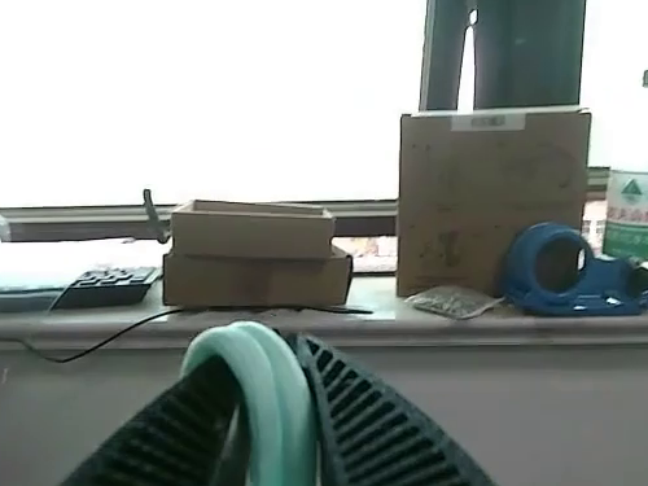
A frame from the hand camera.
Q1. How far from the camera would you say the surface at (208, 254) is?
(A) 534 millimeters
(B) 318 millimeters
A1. (A) 534 millimeters

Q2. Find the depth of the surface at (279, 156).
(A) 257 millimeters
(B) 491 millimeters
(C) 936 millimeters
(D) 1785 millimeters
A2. (C) 936 millimeters

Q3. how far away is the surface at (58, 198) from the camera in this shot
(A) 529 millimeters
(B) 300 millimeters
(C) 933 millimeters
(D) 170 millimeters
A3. (C) 933 millimeters

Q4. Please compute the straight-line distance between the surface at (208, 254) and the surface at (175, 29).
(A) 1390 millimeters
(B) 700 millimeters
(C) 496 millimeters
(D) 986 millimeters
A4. (C) 496 millimeters

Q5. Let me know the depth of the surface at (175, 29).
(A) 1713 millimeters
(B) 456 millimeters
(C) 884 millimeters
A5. (C) 884 millimeters

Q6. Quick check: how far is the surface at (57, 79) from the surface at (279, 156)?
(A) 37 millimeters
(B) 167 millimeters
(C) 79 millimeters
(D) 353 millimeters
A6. (D) 353 millimeters

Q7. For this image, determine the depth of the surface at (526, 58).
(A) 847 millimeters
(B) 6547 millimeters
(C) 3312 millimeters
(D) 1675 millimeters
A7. (A) 847 millimeters

